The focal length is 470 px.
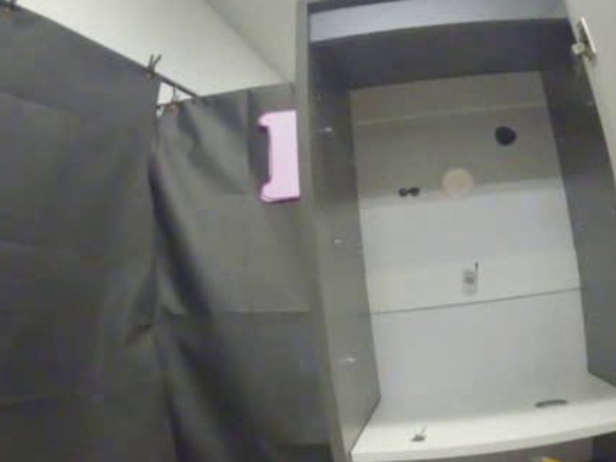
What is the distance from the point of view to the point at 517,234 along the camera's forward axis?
72.7 centimetres

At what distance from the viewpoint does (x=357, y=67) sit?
2.344 feet

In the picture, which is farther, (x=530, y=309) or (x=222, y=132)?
(x=222, y=132)

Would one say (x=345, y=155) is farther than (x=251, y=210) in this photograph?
No

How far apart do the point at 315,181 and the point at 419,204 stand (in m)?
0.298

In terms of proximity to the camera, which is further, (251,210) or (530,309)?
(251,210)

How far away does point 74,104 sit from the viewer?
1.186m

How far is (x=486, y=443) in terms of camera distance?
0.445m

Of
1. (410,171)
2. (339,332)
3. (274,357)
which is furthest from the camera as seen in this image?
(274,357)

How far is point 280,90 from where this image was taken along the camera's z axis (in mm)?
1485

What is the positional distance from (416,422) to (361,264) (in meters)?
0.303

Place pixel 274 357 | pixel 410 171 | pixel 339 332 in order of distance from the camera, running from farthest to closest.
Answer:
pixel 274 357 → pixel 410 171 → pixel 339 332

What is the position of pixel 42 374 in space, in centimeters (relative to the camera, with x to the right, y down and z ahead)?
(-63.8, 36.7, 90.2)

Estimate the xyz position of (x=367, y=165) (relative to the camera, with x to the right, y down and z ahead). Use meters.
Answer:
(0.105, -0.136, 0.826)

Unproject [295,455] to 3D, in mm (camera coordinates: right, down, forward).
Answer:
(-62, 668, 1091)

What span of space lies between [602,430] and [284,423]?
0.872 meters

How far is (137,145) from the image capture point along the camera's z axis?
140.9 cm

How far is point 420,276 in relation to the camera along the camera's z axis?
2.502 ft

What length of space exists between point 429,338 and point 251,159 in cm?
90.7

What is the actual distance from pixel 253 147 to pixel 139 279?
0.573 metres

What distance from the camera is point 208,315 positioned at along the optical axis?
1239 mm

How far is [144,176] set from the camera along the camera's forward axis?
55.06 inches

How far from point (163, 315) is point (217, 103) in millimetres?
814
